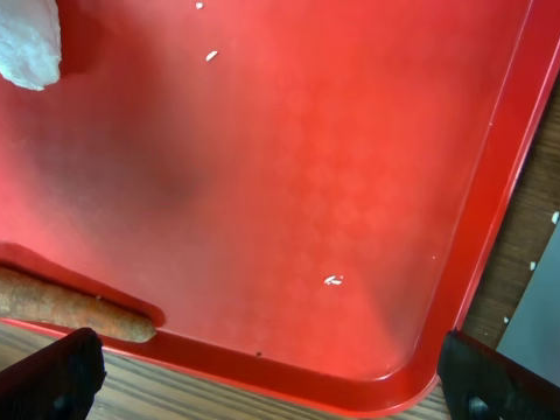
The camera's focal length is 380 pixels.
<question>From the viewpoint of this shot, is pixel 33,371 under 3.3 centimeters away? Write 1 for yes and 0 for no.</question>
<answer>0</answer>
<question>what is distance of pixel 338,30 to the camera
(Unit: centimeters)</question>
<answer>Roughly 18.2 centimeters from the viewpoint.</answer>
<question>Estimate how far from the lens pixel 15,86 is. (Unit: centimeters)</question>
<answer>Close to 21.6 centimeters.</answer>
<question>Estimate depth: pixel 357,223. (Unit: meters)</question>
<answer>0.209 meters, roughly.</answer>
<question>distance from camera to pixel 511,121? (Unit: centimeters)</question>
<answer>I'd say 17.6 centimeters.</answer>
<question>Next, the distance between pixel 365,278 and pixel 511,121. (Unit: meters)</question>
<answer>~0.107 meters</answer>
